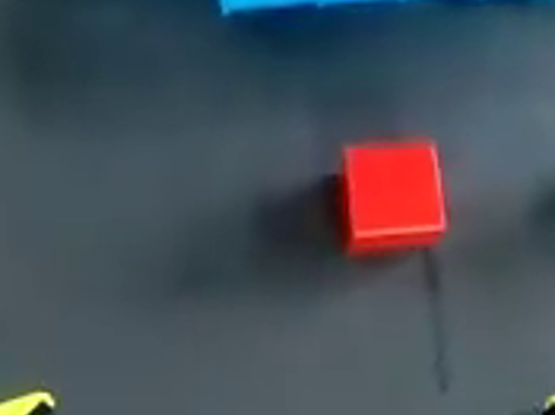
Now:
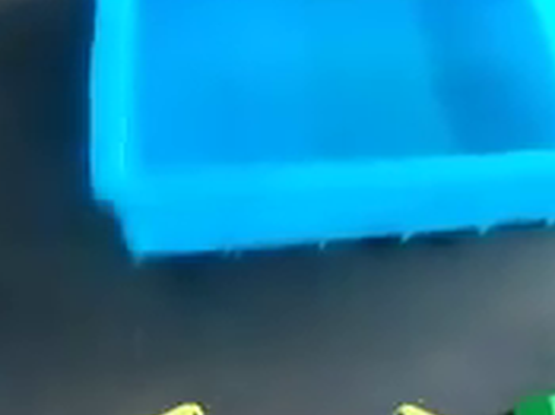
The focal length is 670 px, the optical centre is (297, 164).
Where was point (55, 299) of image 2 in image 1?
[148, 54]
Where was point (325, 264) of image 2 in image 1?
[407, 17]
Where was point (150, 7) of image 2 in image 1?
out of view
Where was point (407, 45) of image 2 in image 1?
out of view
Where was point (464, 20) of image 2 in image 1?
out of view
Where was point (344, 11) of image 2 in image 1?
out of view
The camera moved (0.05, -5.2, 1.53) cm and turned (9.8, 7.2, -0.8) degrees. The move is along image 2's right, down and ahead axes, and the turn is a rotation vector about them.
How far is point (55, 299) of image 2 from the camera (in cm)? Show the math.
Same point in image 1: (148, 54)
Lens distortion: too large to triangulate
Depth ≈ 23.8 cm
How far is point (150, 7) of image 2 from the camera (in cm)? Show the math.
Same point in image 1: out of view, so can't triangulate
Depth ≈ 29.2 cm
